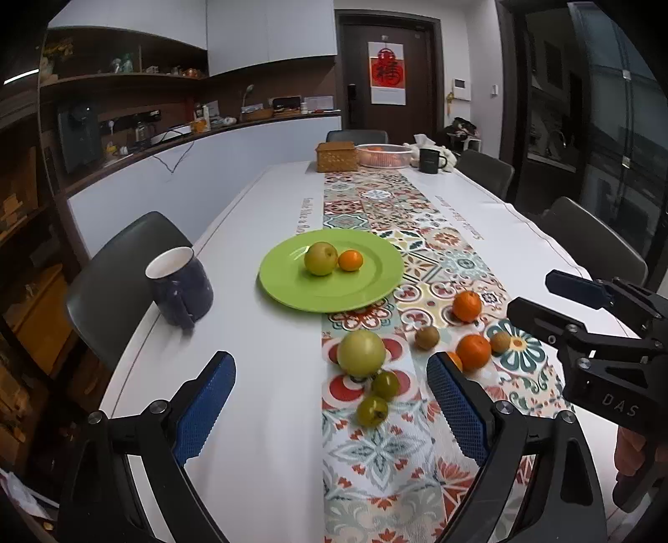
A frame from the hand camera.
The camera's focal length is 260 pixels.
From where the picture was taken, the orange mandarin located at (350, 260) is about 37.9 centimeters away.
Measured from the camera, the yellow-green pear located at (320, 259) is 36.9 centimeters away.
Seen from the camera, the green plate located at (292, 288) lies at a depth of 36.2 centimeters.
In terms of distance to the camera, between the point at (422, 437) and the point at (314, 300) the larger belongs to the point at (314, 300).
